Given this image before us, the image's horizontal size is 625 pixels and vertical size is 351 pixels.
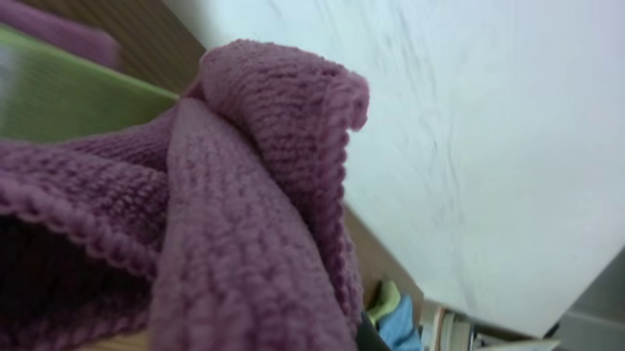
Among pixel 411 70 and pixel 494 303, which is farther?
pixel 494 303

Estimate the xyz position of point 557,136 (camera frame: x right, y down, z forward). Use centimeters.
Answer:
(22.5, -3.7, 29.2)

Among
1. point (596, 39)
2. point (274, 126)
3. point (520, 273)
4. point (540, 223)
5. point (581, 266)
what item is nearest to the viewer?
point (274, 126)

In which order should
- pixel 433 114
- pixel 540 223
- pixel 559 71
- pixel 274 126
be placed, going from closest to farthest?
pixel 274 126 < pixel 559 71 < pixel 433 114 < pixel 540 223

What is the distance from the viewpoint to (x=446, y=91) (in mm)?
280

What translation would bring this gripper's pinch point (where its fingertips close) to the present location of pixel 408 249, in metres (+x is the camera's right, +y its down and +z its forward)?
(0.211, 0.129, 0.610)

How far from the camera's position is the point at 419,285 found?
1015mm

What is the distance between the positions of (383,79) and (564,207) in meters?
0.30

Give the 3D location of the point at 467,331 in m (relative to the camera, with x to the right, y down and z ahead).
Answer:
(0.612, 0.622, 1.260)

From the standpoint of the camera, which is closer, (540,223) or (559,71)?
(559,71)

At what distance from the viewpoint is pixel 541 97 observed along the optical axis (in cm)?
25.9

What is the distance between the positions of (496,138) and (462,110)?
55 millimetres

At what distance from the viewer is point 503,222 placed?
0.48 metres

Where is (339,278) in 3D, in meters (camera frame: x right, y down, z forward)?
(0.006, 0.025, 0.079)

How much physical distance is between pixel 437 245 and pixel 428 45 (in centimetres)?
49.0

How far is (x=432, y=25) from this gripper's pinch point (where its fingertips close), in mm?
216

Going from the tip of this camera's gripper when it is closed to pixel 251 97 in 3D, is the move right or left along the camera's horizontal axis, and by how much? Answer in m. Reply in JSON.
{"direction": "left", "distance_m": 0.018}

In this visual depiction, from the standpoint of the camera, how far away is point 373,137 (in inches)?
14.65

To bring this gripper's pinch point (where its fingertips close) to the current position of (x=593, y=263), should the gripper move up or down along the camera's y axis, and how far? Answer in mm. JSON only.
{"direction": "down", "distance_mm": 112}

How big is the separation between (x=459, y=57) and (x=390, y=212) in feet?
1.11

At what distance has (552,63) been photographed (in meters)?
0.23

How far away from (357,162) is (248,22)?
0.23 metres

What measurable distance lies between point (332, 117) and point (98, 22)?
0.20 metres

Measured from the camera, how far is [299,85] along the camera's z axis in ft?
0.29

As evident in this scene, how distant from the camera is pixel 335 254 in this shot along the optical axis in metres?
0.08

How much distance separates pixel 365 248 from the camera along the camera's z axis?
1.921 ft

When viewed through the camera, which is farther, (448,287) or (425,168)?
(448,287)
